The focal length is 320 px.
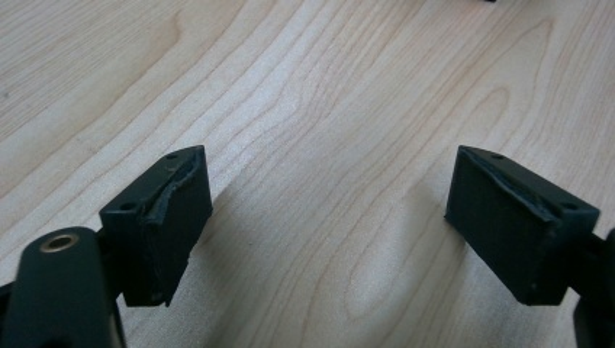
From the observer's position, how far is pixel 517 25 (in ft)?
0.45

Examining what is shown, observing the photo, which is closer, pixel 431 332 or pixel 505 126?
pixel 431 332

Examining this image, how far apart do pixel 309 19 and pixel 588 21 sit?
12.3 centimetres

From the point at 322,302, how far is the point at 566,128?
108 mm

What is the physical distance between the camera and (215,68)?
0.13 meters

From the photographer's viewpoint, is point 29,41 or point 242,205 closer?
point 242,205

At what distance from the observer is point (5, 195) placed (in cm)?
10.2

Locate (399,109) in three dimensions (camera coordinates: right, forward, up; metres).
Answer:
(0.034, 0.118, 0.024)

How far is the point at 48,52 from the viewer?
12.8cm

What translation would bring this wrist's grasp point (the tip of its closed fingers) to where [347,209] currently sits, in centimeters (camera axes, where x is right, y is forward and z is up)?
(0.3, -0.9, -0.9)

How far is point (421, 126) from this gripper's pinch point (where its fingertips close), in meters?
0.04

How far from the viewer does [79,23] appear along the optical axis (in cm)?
13.5

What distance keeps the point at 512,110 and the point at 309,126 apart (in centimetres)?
7.7

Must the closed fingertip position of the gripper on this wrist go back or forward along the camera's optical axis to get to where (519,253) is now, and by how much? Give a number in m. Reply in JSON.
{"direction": "back", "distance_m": 0.046}

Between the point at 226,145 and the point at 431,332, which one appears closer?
the point at 431,332

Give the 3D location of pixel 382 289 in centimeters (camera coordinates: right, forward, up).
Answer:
(2.2, 9.2, -3.4)

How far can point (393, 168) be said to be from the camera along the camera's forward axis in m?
0.11

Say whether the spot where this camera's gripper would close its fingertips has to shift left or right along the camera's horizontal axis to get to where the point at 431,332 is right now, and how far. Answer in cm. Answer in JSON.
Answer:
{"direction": "right", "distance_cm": 2.5}

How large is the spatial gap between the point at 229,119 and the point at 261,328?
7.1 cm

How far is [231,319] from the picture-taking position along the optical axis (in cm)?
8.8

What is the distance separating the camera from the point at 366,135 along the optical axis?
0.370 ft

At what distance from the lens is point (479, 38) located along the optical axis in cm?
13.4

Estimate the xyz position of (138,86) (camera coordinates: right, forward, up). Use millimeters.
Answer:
(-66, 122, 34)

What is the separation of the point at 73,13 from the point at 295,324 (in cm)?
15.8

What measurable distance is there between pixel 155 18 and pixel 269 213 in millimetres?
104
